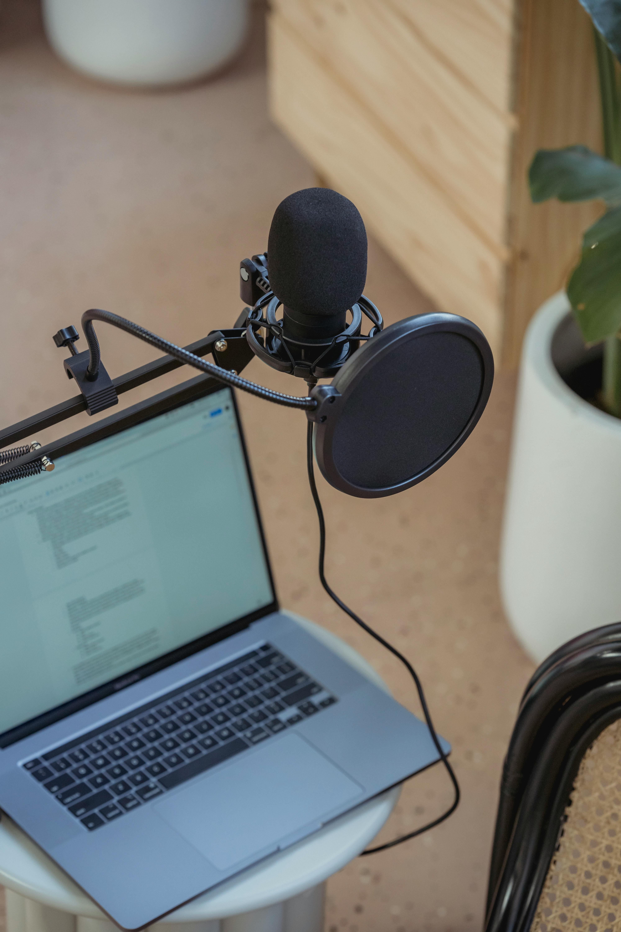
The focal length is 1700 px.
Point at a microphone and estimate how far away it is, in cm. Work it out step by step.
Position in the image: (309, 286)
Edges: (300, 375), (320, 187)
Apparent size = √((320 − 300)² + (375 − 187)²) = 189 px
True size ≈ 12.7 cm
Depth = focal length × true size ÷ apparent size = 1700 × 12.7 ÷ 189 = 114.2 cm
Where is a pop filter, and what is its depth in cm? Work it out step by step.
Position in the image: (403, 404)
Edges: (329, 481), (478, 328)
Apparent size = √((478 − 329)² + (481 − 328)²) = 214 px
True size ≈ 14.3 cm
Depth = focal length × true size ÷ apparent size = 1700 × 14.3 ÷ 214 = 113.6 cm
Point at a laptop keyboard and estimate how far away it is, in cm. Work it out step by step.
Position in the image: (178, 736)
Edges: (49, 792), (309, 677)
Apparent size = √((309 − 49)² + (792 − 677)²) = 284 px
True size ≈ 26.8 cm
Depth = focal length × true size ÷ apparent size = 1700 × 26.8 ÷ 284 = 160.4 cm
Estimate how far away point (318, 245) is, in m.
1.118
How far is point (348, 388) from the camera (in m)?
1.091
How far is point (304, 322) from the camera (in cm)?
115.3
